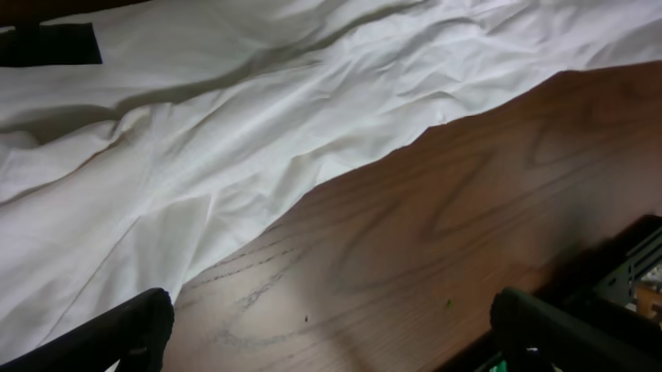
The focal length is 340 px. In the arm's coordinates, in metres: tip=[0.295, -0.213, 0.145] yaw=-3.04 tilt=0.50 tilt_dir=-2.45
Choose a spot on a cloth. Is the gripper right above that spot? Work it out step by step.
Cloth: pixel (207, 134)
Spot straight below the gripper: (244, 203)
Gap right in the picture: about -0.022 m
Gap up in the picture: about 0.044 m
Picture right, in the arm's axes = (cos(yaw), sin(yaw)) = (cos(-3.04), sin(-3.04)) = (-0.995, -0.101)
Picture up, in the arm's axes = (-sin(yaw), cos(yaw)) = (0.101, -0.995)
Move = gap right * picture right + gap up * picture up = -0.022 * (-0.995, -0.101) + 0.044 * (0.101, -0.995) = (0.026, -0.042) m
New position = tip + move = (0.295, -0.213) + (0.026, -0.042) = (0.321, -0.255) m
Length of the move = sqrt(0.026^2 + (-0.042)^2) = 0.049 m
Lined up (within 0.02 m)? 0.049 >= 0.02, so no
